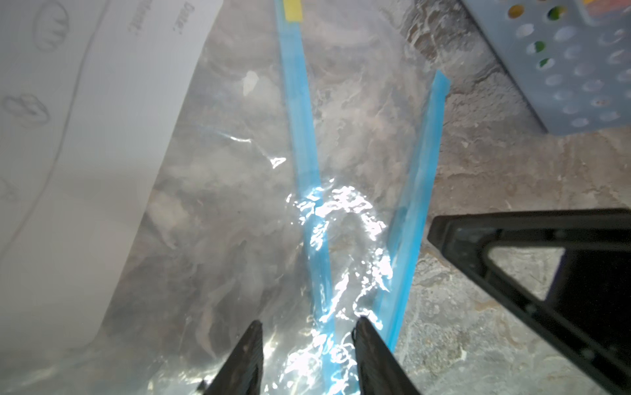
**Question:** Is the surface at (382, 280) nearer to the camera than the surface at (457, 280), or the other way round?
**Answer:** surface at (382, 280)

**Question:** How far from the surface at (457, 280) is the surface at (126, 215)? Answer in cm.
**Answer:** 20.3

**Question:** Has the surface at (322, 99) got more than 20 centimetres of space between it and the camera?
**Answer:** No

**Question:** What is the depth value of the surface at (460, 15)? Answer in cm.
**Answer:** 16.1

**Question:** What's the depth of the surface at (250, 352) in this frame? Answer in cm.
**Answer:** 7.4

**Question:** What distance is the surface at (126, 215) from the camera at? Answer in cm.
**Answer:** 9.4

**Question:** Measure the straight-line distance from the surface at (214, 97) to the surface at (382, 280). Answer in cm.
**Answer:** 13.4

